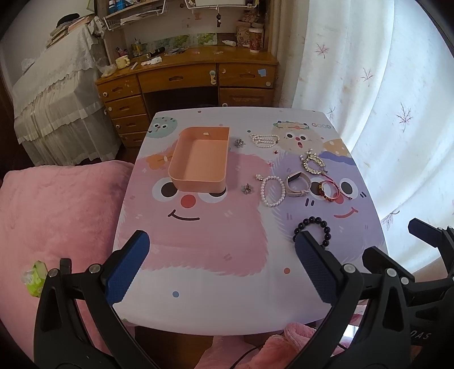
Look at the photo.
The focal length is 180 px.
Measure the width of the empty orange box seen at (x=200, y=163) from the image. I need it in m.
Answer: 0.140 meters
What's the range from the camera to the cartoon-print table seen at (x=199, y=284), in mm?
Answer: 281 millimeters
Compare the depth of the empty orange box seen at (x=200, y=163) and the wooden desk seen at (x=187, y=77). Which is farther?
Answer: The wooden desk
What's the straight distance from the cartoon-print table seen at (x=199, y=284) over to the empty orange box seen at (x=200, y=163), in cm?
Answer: 28.8 centimeters
